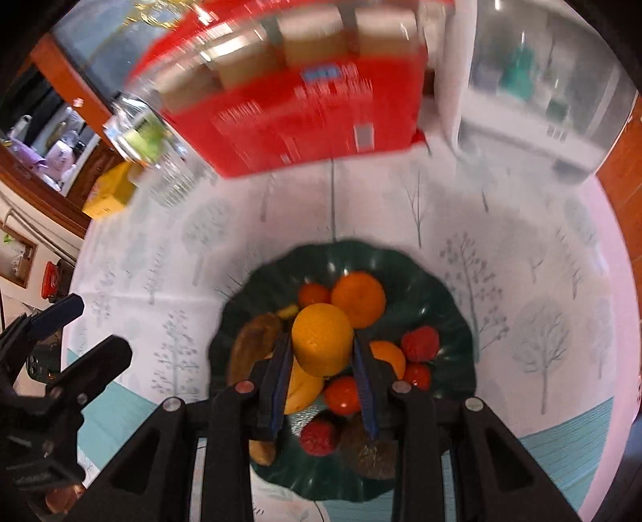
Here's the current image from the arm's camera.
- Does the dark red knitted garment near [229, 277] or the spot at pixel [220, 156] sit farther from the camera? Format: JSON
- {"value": null}
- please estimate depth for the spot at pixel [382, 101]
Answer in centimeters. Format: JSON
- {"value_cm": 19.3}
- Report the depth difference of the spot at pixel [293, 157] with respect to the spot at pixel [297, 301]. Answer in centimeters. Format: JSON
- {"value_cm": 5.3}
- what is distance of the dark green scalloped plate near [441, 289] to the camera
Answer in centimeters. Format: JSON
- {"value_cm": 18.9}
